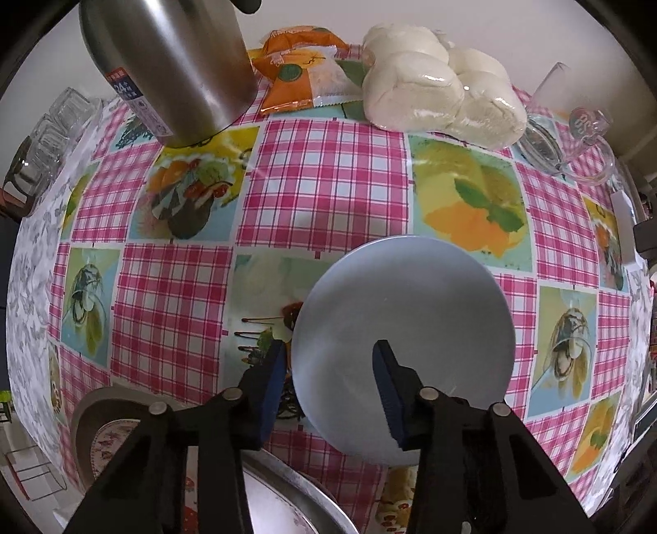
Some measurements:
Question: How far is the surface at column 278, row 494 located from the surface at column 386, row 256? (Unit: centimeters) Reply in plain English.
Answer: The real-world distance between the surface at column 278, row 494 and the surface at column 386, row 256 is approximately 13.5 cm.

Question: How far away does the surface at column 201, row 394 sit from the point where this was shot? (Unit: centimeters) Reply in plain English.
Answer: Looking through the camera, the surface at column 201, row 394 is about 15.6 cm away.

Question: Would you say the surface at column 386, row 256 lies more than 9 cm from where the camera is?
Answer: Yep.

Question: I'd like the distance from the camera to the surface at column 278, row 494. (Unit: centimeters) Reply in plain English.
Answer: Looking through the camera, the surface at column 278, row 494 is about 9.3 cm away.

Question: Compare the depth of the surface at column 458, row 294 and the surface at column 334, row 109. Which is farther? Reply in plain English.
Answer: Looking at the surface at column 458, row 294 and the surface at column 334, row 109, the one further back is the surface at column 334, row 109.

